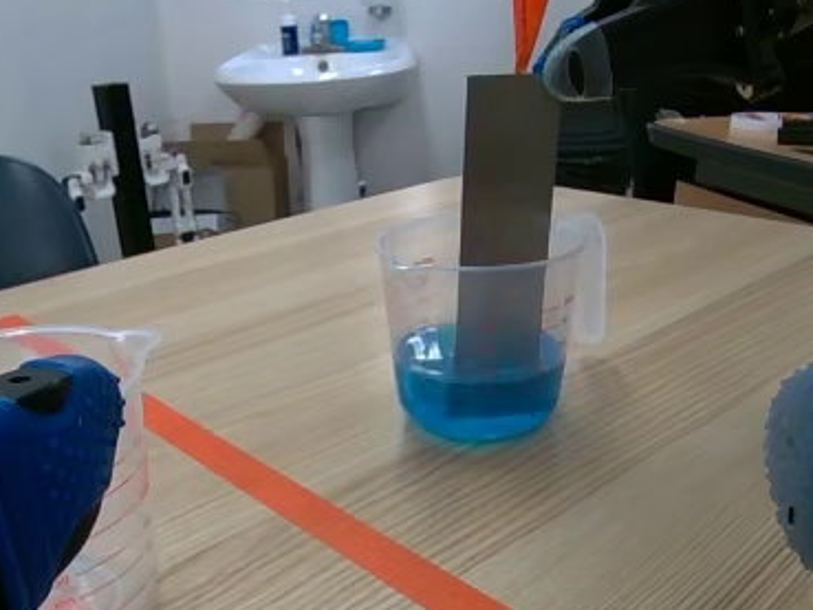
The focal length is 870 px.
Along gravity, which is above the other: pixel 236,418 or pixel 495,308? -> The one that's higher is pixel 495,308.
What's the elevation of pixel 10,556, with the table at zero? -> Relative to the table, the height of pixel 10,556 is 13.3 centimeters.
